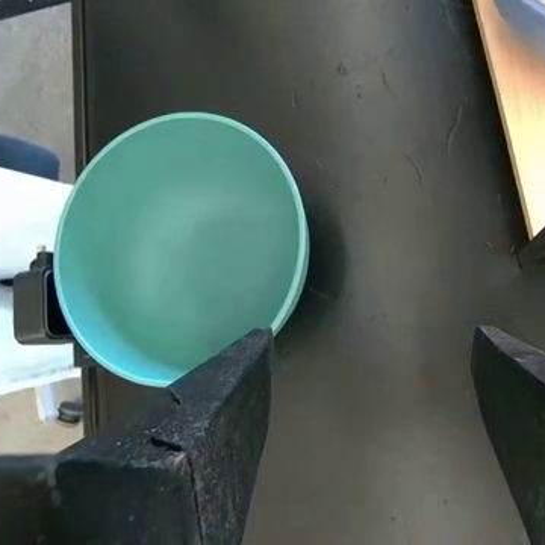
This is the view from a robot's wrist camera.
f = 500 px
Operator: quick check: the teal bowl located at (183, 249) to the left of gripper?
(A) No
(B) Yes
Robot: (B) Yes
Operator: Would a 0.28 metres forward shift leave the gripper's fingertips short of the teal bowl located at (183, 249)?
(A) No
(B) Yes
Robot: (A) No
